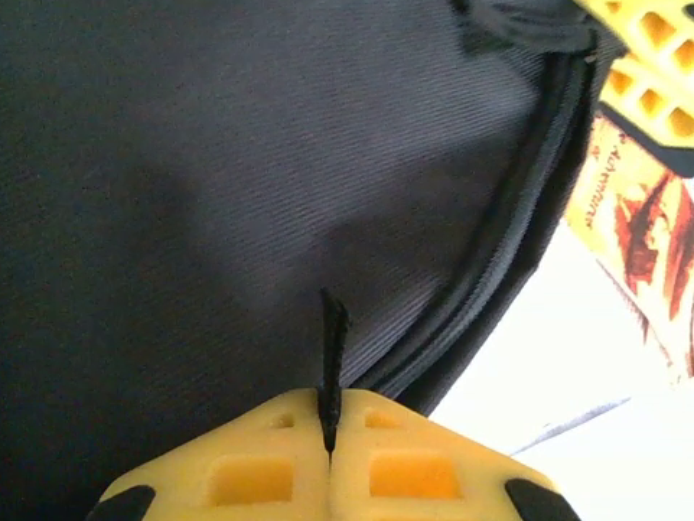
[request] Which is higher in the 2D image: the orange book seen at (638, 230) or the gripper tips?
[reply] The orange book seen at (638, 230).
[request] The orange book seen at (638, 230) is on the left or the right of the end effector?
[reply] right
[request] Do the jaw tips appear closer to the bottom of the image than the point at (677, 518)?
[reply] No.
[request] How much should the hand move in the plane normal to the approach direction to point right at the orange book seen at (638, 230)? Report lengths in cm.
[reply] 15.9 cm right / 5.8 cm down.
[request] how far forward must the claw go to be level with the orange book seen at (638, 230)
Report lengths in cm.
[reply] 18.2 cm forward.
